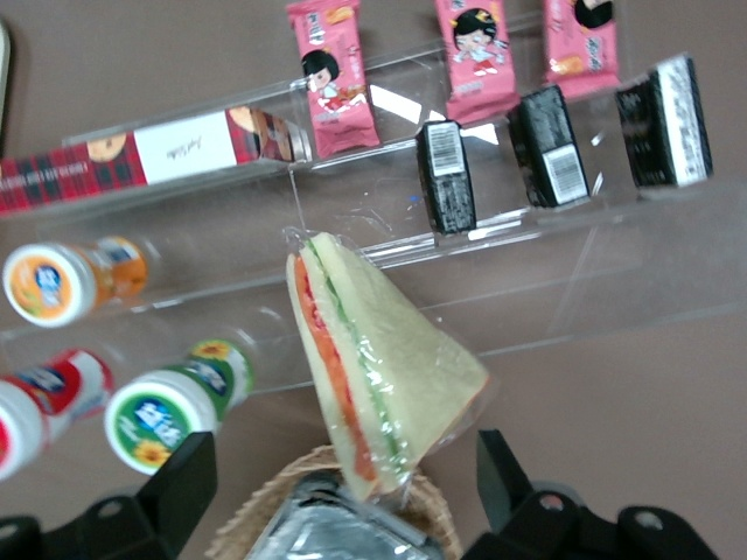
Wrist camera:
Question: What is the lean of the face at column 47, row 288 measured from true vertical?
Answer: 83 deg.

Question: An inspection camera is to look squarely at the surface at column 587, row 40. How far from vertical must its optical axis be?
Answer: 4 deg.

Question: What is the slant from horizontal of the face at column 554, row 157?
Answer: 2 deg.

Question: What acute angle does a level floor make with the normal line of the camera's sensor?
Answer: 79 deg.

